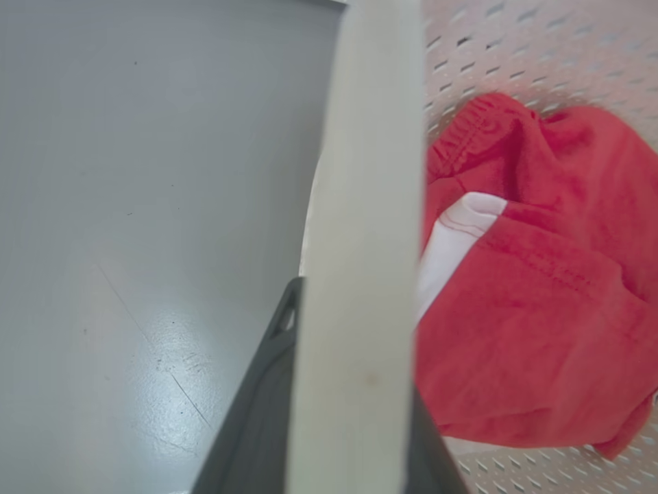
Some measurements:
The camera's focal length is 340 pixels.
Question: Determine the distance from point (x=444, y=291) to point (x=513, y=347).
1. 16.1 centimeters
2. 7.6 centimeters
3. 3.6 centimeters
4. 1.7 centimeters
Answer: 3

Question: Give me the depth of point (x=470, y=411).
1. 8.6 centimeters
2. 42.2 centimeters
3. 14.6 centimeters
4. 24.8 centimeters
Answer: 3

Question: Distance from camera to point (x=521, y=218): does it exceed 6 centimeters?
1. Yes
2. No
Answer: 1

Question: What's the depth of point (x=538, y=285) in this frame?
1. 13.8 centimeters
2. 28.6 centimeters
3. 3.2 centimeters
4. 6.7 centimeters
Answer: 1

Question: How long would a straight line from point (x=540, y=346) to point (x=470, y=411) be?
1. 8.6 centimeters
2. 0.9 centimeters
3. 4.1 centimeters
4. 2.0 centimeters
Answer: 3

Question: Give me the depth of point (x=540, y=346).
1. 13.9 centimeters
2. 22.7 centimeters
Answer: 1

